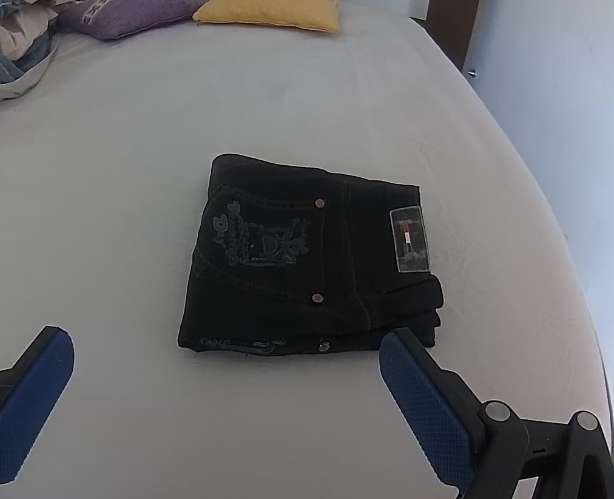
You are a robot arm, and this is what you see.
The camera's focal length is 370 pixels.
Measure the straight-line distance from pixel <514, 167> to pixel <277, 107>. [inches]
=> 17.8 inches
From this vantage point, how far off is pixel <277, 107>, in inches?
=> 24.1 inches
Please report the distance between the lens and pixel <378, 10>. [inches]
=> 49.5 inches
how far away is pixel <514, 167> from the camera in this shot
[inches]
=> 24.3 inches
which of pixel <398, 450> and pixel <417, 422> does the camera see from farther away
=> pixel <398, 450>
